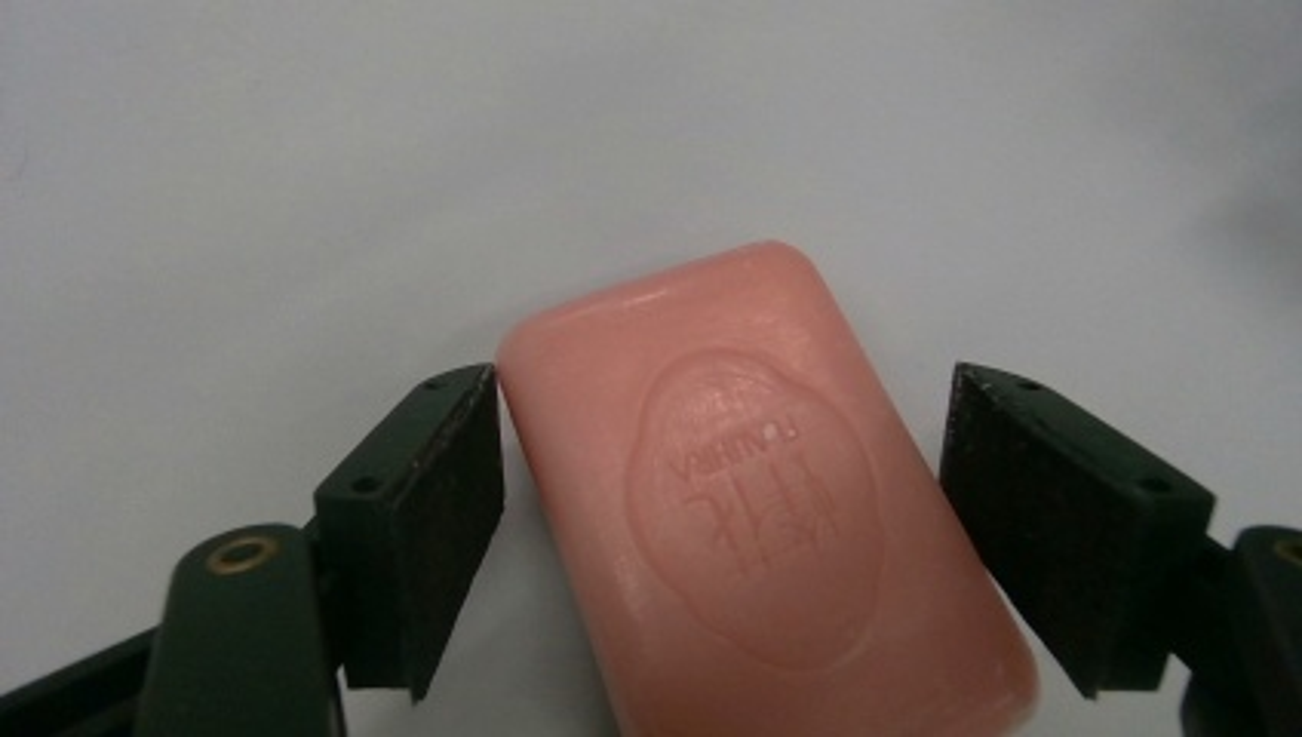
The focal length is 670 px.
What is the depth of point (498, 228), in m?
0.136
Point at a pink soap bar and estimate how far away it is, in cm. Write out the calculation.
Position in the image: (793, 606)
Edge pixels: (576, 590), (927, 468)
Span in the image = sqrt((927 - 576)**2 + (590 - 468)**2) = 372 px
Real span ~ 5.0 cm
Distance from the camera = focal length * real span / span in the image = 670 * 5.0 / 372 = 9.0 cm
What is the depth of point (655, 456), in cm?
9.0
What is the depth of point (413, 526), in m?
0.069
